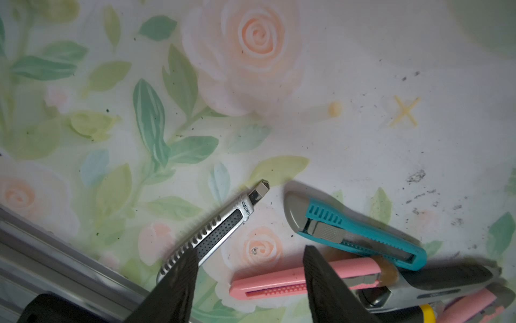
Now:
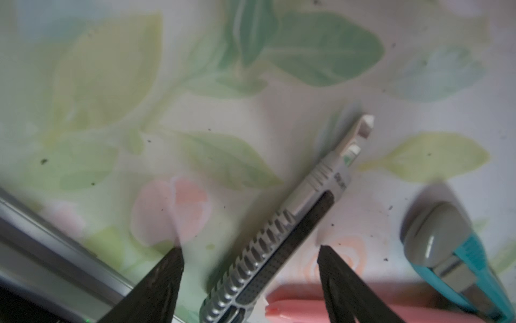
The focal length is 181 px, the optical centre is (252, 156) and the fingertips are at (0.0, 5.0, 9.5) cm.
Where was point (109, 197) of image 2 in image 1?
[126, 242]
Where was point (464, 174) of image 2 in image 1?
[301, 172]
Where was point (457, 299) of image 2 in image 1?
[346, 248]
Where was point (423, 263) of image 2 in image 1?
[297, 229]
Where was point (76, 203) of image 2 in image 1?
[113, 250]
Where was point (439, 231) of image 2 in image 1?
[291, 208]
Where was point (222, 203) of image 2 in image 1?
[179, 229]
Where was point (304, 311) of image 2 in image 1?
[250, 282]
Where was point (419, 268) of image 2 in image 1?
[299, 233]
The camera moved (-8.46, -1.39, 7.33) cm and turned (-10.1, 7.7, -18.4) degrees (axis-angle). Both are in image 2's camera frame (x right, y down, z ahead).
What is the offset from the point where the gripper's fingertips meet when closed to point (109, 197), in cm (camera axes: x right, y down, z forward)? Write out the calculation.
In image 1: (126, 242)
Lens distortion: small
Corrected for the turn = (126, 242) rotated by (10.1, -7.7, 18.4) degrees = (76, 164)
Shift in x = 76 - 109 = -33 px
Pixels from centre = 76 - 252 = -176 px
Depth = (focal length · move right - pixels from centre · move ahead) / shift = (181 · (-8.46) - (-176) · 7.33) / (-33) = (-1531.26 - (-1290.08)) / (-33) = -241.18 / (-33) = 7.3 cm
Right of the camera ≈ -5.7 cm
Down from the camera ≈ 1.5 cm
Offset = (right, down, depth) - fingertips = (-5.7, 1.5, 7.3) - (0.0, 5.0, 9.5) = (-5.7, -3.5, -2.2) cm
Between the fingers? no
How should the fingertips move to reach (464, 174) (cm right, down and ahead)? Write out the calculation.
In image 1: (301, 172)
Lens distortion: small
Corrected for the turn = (301, 172) rotated by (10.1, -7.7, 18.4) degrees = (274, 151)
Shift in x = 274 - 464 = -190 px
Pixels from centre = 274 - 252 = 22 px
Depth = (focal length · move right - pixels from centre · move ahead) / shift = (181 · (-8.46) - 22 · 7.33) / (-190) = (-1531.26 - 161.26) / (-190) = -1692.52 / (-190) = 8.9 cm
Right of the camera = (x - centre x) · depth / focal length = (464 - 252) · 8.9 / 181 = 10.4 cm
Down from the camera = (y - centre y) · depth / focal length = (174 - 156) · 8.9 / 181 = 0.9 cm
Offset = (right, down, depth) - fingertips = (10.4, 0.9, 8.9) - (0.0, 5.0, 9.5) = (10.4, -4.1, -0.6) cm
Between the fingers? no
